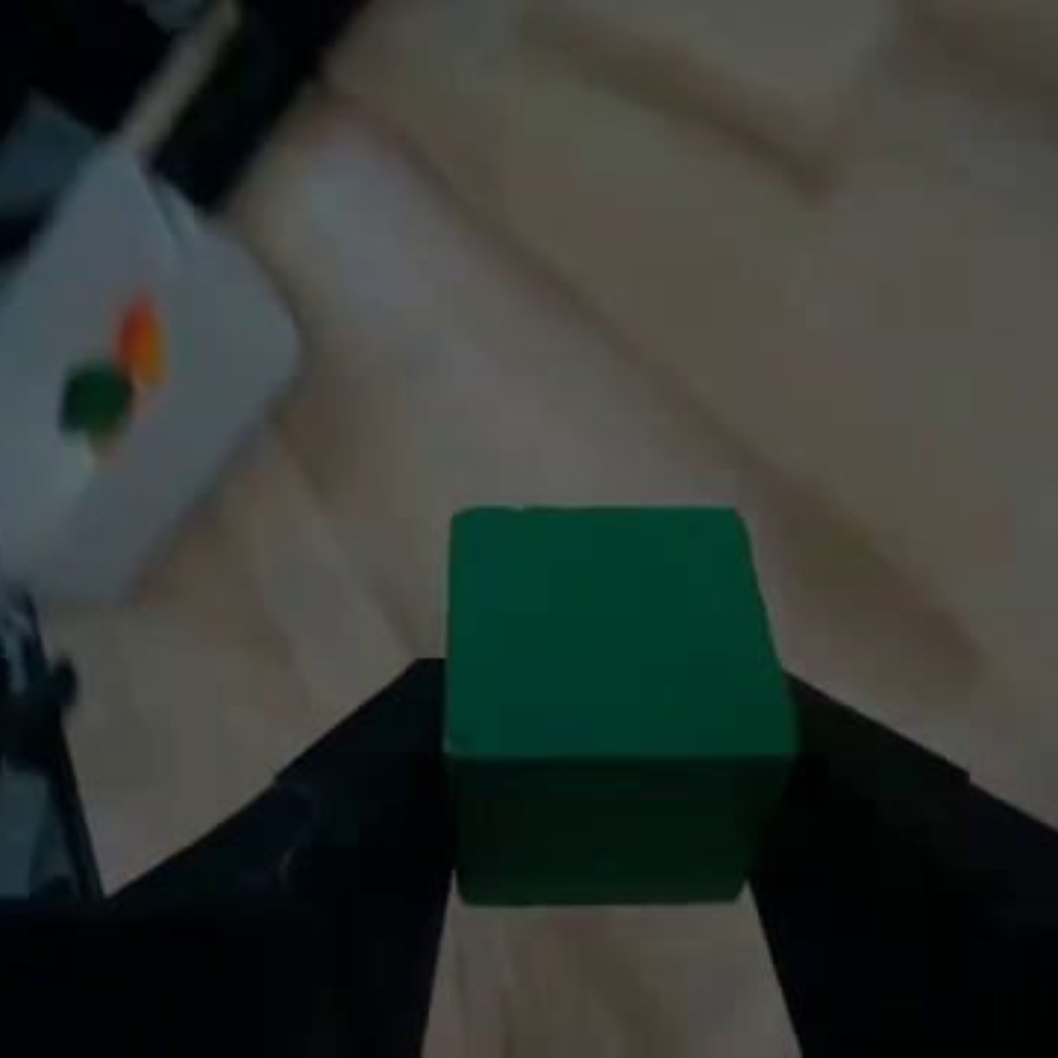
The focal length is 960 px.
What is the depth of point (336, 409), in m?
0.426
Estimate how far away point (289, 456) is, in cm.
43.7
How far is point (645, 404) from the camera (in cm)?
32.2
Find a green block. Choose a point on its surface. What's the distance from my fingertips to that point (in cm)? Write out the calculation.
Where the fingertips would meet: pixel (603, 698), depth ~ 10.9 cm
Green block: pixel (621, 709), depth ~ 8.3 cm
Forward = object depth - fingertip depth = 8.3 - 10.9 = -2.6 cm
Right of the fingertips ~ -0.1 cm
Down from the fingertips ~ -0.3 cm
Straight-line distance = sqrt(forward**2 + right**2 + down**2) = sqrt((-2.6)**2 + (-0.1)**2 + (-0.3)**2) = 2.6 cm
